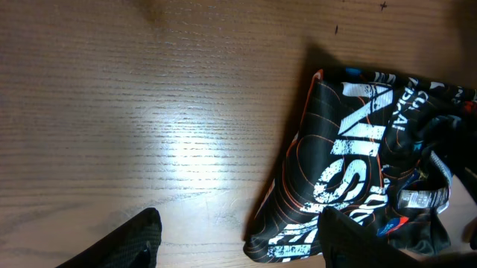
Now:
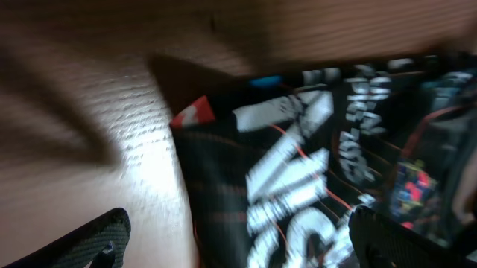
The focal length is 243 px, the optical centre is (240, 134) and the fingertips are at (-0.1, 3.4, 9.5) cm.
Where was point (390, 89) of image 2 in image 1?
[425, 101]
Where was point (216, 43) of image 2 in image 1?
[335, 40]
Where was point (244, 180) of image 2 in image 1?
[340, 122]
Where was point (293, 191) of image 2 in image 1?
[356, 142]
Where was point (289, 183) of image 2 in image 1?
[356, 136]
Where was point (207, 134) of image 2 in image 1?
[329, 87]
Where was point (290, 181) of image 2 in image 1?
[357, 135]
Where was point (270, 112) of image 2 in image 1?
[360, 90]
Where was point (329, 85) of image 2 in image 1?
[392, 86]
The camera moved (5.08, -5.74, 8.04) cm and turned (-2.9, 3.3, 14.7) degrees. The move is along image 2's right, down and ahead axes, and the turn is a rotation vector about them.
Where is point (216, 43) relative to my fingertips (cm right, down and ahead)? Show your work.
Same point in image 1: (335, 40)
Lens distortion: small
Without the rotation = (335, 40) rotated by (2.9, -3.3, -14.7) degrees = (293, 8)
Parallax in x = 293 - 216 = 77 px
Pixels from centre = 293 - 240 = 53 px
Depth = (focal length · move right - pixels from centre · move ahead) / parallax = (243 · 5.08 - 53 · 8.04) / 77 = (1234.44 - 426.12) / 77 = 808.32 / 77 = 10.5 cm
Right of the camera = (x - centre x) · depth / focal length = (216 - 240) · 10.5 / 243 = -1.0 cm
Down from the camera = (y - centre y) · depth / focal length = (43 - 134) · 10.5 / 243 = -3.9 cm
Offset = (right, down, depth) - fingertips = (-1.0, -3.9, 10.5) - (-0.1, 3.4, 9.5) = (-0.9, -7.3, 1.0) cm
Between the fingers? no
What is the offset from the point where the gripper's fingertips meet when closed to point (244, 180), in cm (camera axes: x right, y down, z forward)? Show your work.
Same point in image 1: (340, 122)
Lens distortion: small
Without the rotation = (340, 122) rotated by (2.9, -3.3, -14.7) degrees = (317, 87)
Parallax in y = 87 - 180 = -93 px
Pixels from centre = 87 - 134 = -47 px
Depth = (focal length · move down - pixels from centre · move ahead) / parallax = (243 · (-5.74) - (-47) · 8.04) / (-93) = (-1394.82 - (-377.88)) / (-93) = -1016.94 / (-93) = 10.9 cm
Right of the camera = (x - centre x) · depth / focal length = (244 - 240) · 10.9 / 243 = 0.2 cm
Down from the camera = (y - centre y) · depth / focal length = (180 - 134) · 10.9 / 243 = 2.1 cm
Offset = (right, down, depth) - fingertips = (0.2, 2.1, 10.9) - (-0.1, 3.4, 9.5) = (0.3, -1.3, 1.4) cm
Between the fingers? no
